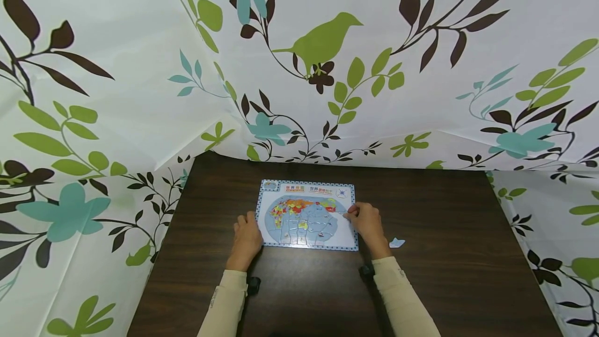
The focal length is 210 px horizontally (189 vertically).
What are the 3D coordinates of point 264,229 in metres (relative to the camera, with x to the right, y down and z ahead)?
(-0.109, 0.193, 0.616)

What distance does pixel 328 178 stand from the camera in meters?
0.719

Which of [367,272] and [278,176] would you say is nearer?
[367,272]

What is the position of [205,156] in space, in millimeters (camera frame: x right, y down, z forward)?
(-345, -46, 762)

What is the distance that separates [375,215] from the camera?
1.800 ft

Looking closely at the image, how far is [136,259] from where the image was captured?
1.615 ft

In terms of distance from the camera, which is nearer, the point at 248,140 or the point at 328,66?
the point at 328,66

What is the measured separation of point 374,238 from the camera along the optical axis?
1.620 ft

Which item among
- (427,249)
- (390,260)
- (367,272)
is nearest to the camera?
(390,260)

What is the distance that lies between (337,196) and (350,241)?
0.498 ft

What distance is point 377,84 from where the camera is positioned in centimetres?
35.4

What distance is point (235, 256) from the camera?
0.483 m

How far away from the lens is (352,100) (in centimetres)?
38.9

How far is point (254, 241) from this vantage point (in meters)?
0.512

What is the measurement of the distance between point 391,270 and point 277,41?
0.507 meters

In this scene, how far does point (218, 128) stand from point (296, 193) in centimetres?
31.0

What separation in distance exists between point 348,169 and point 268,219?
0.327 meters

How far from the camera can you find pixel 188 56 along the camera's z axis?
35.5 centimetres

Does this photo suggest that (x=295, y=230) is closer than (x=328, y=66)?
No

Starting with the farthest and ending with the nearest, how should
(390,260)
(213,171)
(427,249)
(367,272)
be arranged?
(213,171) → (427,249) → (367,272) → (390,260)

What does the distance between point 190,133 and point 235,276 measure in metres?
0.360

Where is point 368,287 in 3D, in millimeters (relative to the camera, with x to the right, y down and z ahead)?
(169, 337, 549)

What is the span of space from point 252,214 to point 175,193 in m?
0.259
